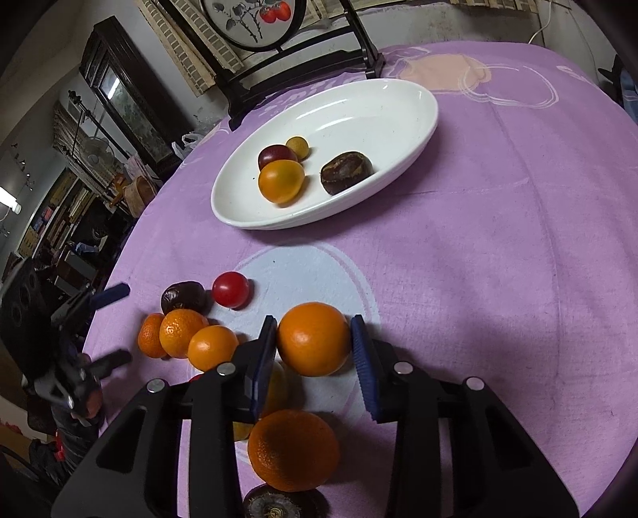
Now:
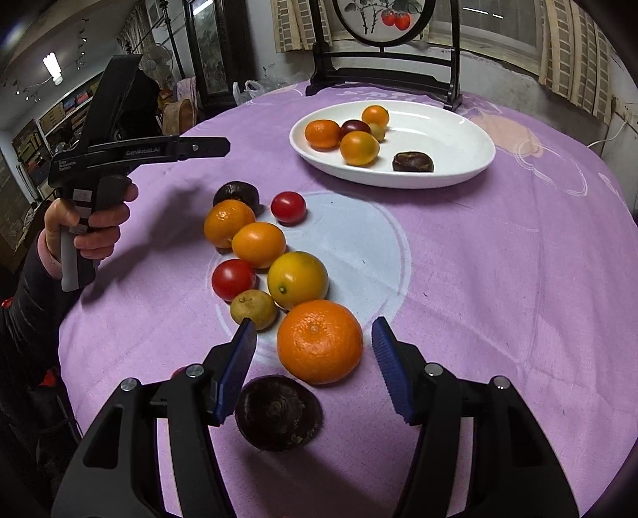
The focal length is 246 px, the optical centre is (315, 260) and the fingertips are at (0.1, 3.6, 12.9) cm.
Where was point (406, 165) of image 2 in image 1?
[336, 179]
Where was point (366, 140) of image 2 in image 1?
[283, 169]
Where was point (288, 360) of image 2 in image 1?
[263, 474]
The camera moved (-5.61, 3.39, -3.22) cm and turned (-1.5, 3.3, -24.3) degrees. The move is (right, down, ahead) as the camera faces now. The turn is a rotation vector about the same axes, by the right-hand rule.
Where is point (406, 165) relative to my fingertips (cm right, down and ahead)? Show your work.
Match in image 1: (336, 179)
Lens distortion: too large to triangulate
Depth by eye ~ 20.5 cm
Right of the camera ~ 8.4 cm
Down from the camera ~ -8.8 cm
Offset = (right, down, depth) - fingertips = (8.4, -8.8, 20.5) - (0.1, 3.6, 12.9) = (8.3, -12.4, 7.6) cm
Between the fingers? no
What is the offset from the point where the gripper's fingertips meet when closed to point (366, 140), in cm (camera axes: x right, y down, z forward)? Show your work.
Match in image 1: (283, 169)
Lens distortion: too large to triangulate
Depth by eye ~ 22.5 cm
Right of the camera ~ 5.2 cm
Down from the camera ~ -12.1 cm
Offset = (right, down, depth) - fingertips = (5.2, -12.1, 22.5) - (0.1, 3.6, 12.9) = (5.1, -15.7, 9.6) cm
Between the fingers? no
